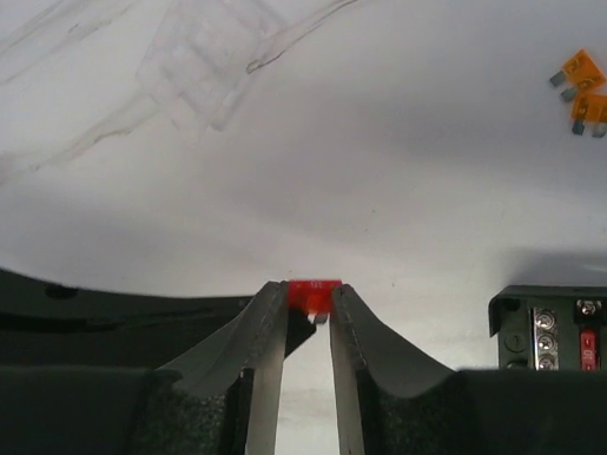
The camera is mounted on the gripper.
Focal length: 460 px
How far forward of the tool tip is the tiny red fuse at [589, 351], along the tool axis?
0.2 inches.

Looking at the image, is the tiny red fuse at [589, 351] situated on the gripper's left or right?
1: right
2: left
1: right

